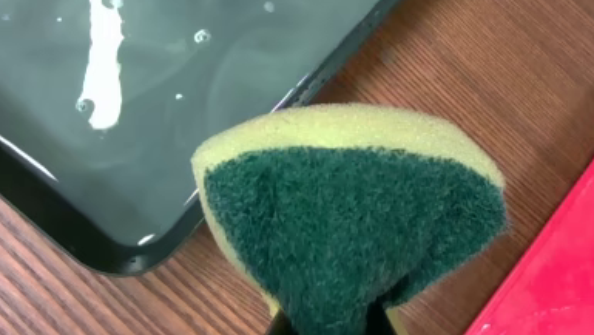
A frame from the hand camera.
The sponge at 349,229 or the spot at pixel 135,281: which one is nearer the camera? the sponge at 349,229
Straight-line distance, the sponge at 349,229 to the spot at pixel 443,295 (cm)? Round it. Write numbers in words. twenty centimetres
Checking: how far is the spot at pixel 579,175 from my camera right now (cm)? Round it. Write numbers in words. twenty-eight centimetres
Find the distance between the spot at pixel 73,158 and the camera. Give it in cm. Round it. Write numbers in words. twenty-three centimetres
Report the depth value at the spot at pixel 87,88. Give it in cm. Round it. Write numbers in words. twenty-four centimetres
